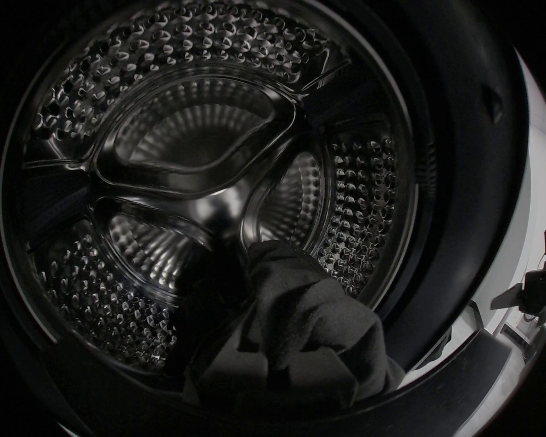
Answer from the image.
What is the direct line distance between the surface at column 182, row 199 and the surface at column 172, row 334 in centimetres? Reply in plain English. My estimate is 25.2 cm.
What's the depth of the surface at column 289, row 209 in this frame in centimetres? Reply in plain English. Roughly 33.8 cm.
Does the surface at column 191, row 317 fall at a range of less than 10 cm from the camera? No.
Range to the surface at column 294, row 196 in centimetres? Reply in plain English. About 33.4 cm.
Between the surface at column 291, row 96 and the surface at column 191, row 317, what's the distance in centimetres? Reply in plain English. Around 45.5 cm, point to point.
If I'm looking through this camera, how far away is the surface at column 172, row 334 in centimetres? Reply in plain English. About 19.8 cm from the camera.
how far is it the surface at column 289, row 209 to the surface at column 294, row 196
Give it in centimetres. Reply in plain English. approx 3.2 cm
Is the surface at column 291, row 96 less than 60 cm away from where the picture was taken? Yes.
